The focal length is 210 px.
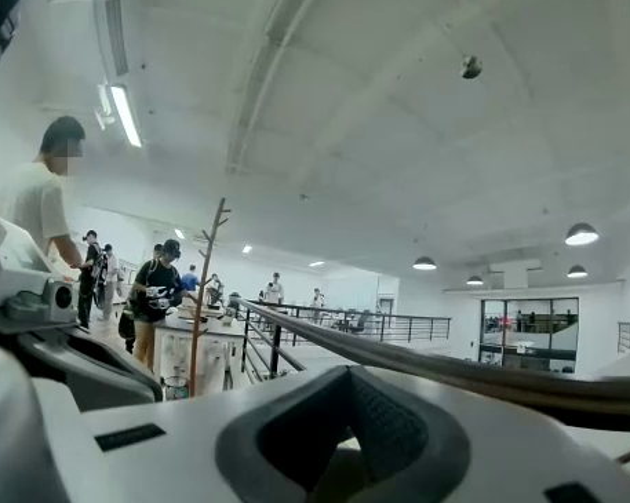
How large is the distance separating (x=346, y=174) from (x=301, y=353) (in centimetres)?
362.2

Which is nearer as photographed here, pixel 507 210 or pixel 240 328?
pixel 240 328

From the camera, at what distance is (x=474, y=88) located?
1675 mm

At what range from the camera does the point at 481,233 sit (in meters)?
4.42

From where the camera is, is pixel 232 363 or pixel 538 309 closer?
pixel 232 363

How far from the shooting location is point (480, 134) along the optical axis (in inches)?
87.48

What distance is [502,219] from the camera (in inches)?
143.44

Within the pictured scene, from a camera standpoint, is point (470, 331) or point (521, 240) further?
point (470, 331)

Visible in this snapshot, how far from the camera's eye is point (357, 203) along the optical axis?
4.80 metres

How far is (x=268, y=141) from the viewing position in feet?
11.03

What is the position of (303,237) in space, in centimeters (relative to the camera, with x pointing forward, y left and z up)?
(495.5, 26.4, 32.8)

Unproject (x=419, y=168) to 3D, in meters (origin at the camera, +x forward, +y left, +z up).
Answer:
(3.286, -1.815, 1.519)

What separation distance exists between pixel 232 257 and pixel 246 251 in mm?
424

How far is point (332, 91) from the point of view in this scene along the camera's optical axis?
2.31 m

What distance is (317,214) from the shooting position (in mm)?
4900

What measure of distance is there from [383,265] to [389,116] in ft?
12.32

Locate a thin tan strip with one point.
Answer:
(330, 499)

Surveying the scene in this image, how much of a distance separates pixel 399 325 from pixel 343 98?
18.364 ft
